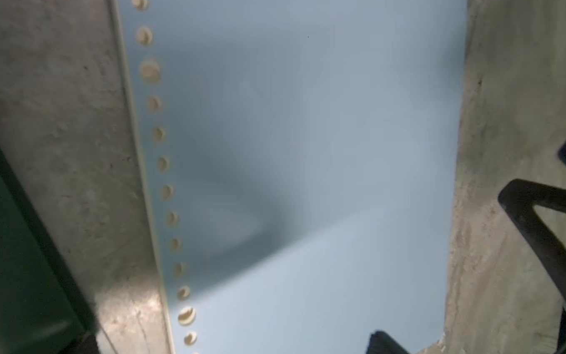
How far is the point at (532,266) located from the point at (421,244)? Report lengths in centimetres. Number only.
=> 18.5
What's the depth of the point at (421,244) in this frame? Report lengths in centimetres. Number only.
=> 19.8
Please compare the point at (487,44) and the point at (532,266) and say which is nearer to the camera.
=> point at (487,44)
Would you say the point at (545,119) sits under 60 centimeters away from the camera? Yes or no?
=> Yes.
